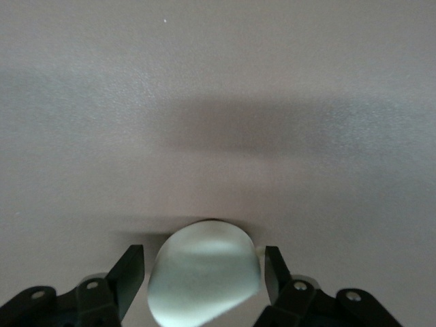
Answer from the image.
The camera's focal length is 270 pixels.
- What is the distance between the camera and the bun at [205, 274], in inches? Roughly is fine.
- 5 inches
